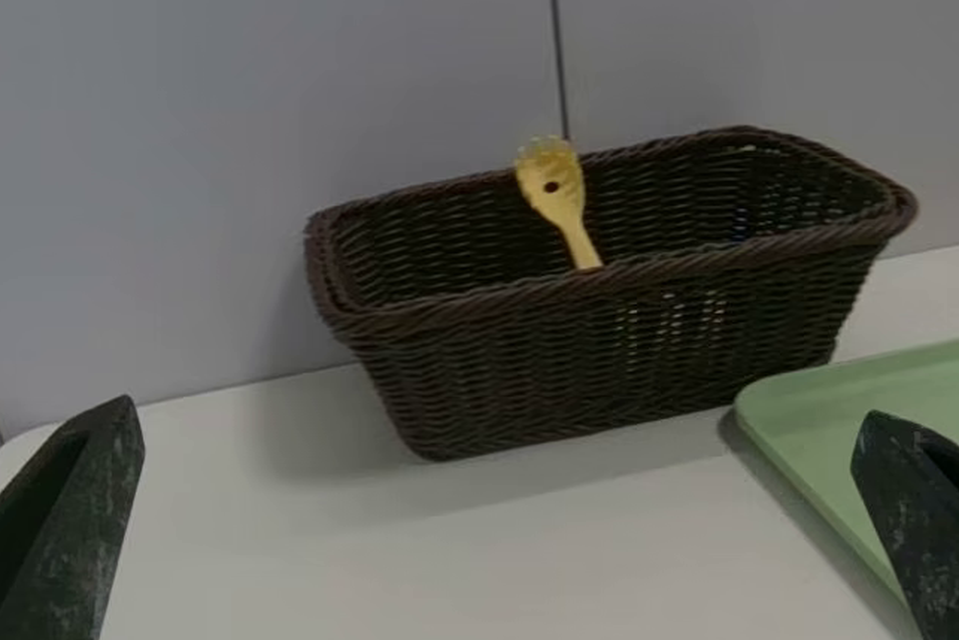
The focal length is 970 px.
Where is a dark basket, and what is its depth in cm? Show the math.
Location: (524, 349)
Opposite edges: (342, 340), (895, 235)
Size in pixels = √((895 - 342)² + (340 - 235)²) = 563 px
Real size ≈ 25.8 cm
Depth = focal length × real size / size in pixels = 970 × 25.8 / 563 = 44.5 cm
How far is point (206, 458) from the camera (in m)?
0.565
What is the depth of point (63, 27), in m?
0.533
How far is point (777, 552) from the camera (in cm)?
39.9
